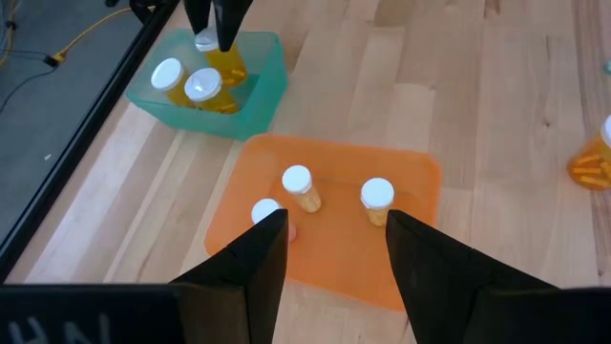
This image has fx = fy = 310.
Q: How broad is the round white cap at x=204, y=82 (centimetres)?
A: 4.5 cm
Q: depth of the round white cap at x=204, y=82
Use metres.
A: 0.367 m
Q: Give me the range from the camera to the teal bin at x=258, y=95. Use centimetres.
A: 35.6 cm
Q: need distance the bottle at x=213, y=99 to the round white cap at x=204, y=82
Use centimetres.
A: 2.4 cm
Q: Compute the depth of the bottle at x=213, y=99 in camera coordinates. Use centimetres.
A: 36.5 cm
